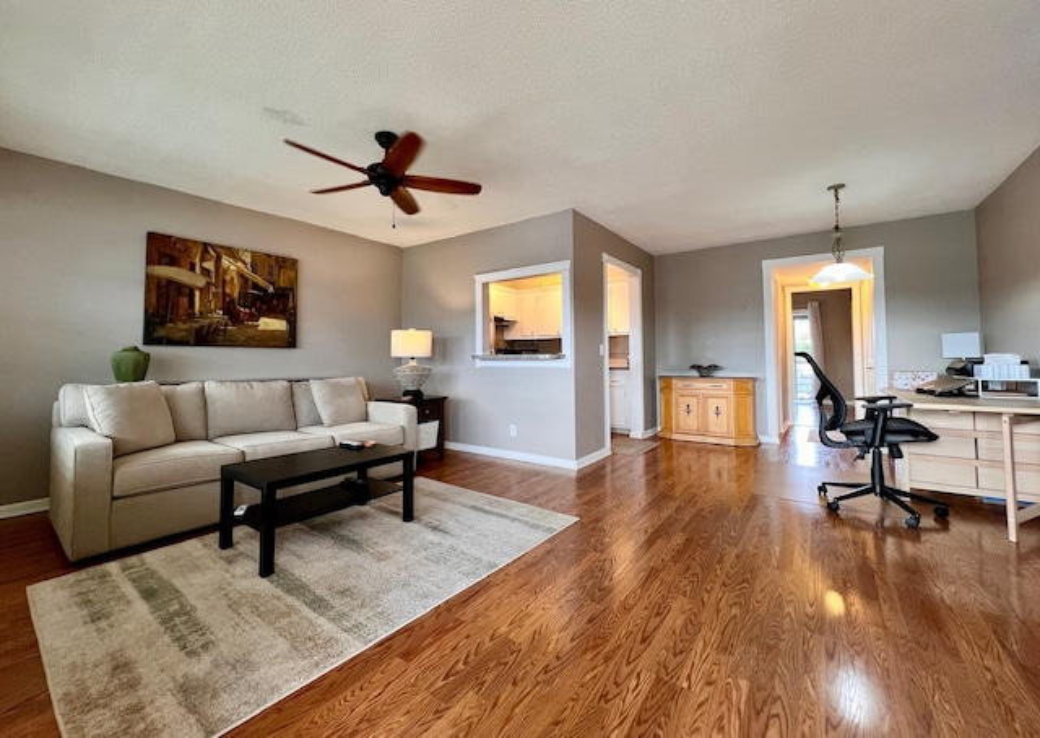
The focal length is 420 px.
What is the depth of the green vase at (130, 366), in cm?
310.9
